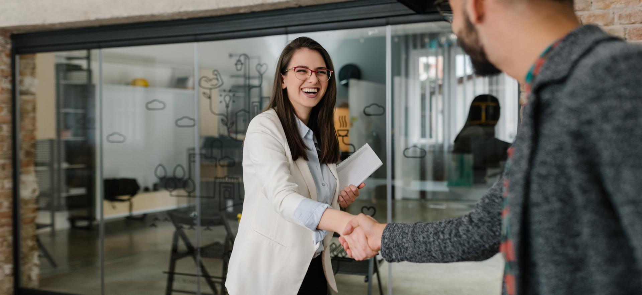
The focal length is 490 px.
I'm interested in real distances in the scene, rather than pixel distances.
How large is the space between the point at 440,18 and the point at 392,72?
0.42 meters

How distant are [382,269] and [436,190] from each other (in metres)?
0.62

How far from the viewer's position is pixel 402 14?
2902 millimetres

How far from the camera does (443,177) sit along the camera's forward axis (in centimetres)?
299

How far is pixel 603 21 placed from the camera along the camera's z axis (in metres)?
2.30

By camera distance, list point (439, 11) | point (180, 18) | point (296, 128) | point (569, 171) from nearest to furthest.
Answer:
1. point (569, 171)
2. point (439, 11)
3. point (296, 128)
4. point (180, 18)

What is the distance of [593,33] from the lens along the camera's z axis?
729mm

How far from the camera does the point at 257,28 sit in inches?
128

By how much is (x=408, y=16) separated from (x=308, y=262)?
1753mm

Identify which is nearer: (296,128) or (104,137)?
(296,128)

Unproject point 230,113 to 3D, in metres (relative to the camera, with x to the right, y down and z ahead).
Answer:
(-0.64, -0.24, 3.43)

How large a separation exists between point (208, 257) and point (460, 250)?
2.70m

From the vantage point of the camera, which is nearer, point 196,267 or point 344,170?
point 344,170

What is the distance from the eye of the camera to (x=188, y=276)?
11.9 ft

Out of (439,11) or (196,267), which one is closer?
(439,11)

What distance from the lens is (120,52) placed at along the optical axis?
12.2ft

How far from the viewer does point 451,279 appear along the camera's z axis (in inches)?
120

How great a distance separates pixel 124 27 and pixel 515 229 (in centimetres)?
350

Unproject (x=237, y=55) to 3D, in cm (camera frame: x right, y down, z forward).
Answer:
(-58, -64, 339)

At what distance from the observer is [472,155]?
2939mm

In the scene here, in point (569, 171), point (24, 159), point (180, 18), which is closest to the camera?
point (569, 171)

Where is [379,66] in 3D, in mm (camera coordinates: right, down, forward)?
(369, -511, 3064)

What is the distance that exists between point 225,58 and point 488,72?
2.68m
